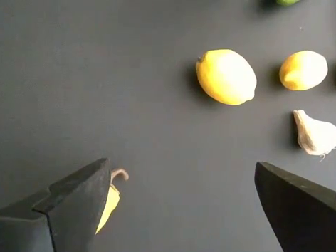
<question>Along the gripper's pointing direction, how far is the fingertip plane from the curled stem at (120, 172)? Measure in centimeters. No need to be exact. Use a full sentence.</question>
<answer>To be level with the curled stem at (120, 172), the gripper must still advance 9 cm.</answer>
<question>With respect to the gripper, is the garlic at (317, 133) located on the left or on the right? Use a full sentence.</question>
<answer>With the gripper as reference, the garlic at (317, 133) sits to the right.</answer>
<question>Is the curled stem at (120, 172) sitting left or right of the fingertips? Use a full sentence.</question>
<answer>With the gripper as reference, the curled stem at (120, 172) sits to the left.</answer>
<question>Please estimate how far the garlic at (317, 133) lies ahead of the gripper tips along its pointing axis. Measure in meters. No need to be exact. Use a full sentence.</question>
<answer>Along where the gripper points, the separation between its tips and the garlic at (317, 133) is 0.18 m.</answer>
